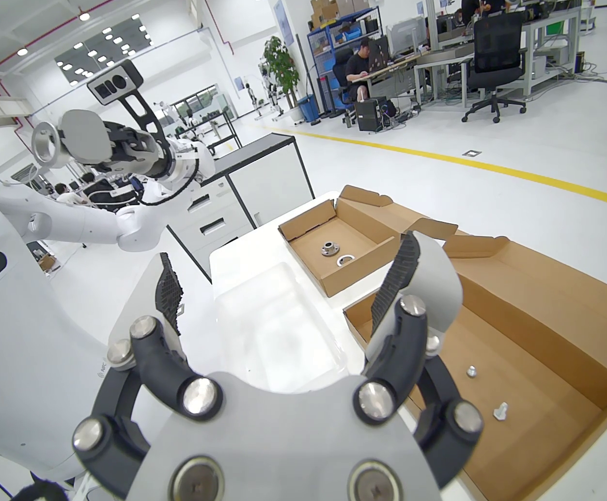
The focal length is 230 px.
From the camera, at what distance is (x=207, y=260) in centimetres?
120.3

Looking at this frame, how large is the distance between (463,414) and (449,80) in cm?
525.4

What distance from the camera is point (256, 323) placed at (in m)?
0.580

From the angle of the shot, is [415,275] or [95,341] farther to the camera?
[95,341]

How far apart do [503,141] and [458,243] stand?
256.4 cm

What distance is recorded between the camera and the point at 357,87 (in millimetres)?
3759

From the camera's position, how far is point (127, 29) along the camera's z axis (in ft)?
14.429

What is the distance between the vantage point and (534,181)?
5.424ft

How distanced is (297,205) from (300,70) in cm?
502.5

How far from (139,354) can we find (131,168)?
0.350 m

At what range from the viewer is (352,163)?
297.9cm

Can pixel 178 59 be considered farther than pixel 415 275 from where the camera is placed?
Yes

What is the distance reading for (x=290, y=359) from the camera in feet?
1.585

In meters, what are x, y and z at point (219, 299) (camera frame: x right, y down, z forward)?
(-0.259, 0.148, 0.697)

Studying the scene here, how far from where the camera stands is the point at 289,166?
113.3 cm

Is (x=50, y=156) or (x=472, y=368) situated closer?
(x=50, y=156)

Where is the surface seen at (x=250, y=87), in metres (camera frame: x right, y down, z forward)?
(-1.364, -4.060, 5.504)

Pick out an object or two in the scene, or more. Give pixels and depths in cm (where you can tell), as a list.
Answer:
- washer (346,259)
- flange (328,246): 71.8 cm
